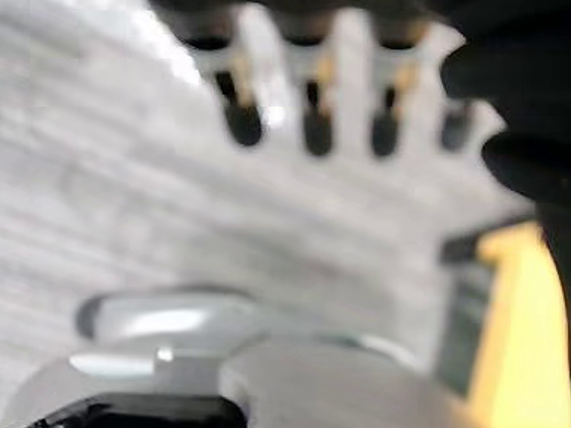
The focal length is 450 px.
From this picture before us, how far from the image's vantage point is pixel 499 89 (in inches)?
2.54

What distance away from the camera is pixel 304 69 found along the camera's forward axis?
0.498 feet

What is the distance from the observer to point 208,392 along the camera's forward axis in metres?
0.138

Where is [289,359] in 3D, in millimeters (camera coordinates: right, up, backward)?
(2, -47, -145)

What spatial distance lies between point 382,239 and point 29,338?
42.5 cm

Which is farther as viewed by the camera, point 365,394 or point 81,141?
point 81,141

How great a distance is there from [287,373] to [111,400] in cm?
5.1

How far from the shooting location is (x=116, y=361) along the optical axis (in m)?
0.216

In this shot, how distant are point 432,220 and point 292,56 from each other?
0.548 meters

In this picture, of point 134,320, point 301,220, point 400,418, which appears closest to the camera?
point 400,418

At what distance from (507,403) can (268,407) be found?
1.368 ft

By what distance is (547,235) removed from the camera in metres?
0.070

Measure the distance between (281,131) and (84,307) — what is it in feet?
1.031

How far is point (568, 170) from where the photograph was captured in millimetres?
59

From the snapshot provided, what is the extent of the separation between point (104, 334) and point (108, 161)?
191 mm

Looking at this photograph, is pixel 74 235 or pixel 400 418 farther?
pixel 74 235

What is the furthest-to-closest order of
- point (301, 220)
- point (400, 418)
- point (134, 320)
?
point (301, 220), point (134, 320), point (400, 418)

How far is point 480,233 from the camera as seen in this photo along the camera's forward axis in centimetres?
66.6

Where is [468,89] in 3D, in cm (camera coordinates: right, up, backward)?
(2.9, 2.0, -7.1)

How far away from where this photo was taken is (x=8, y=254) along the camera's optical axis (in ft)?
1.615

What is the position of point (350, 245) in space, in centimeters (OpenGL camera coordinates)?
(9.0, -4.2, -60.4)

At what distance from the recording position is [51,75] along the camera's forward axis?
1.783ft
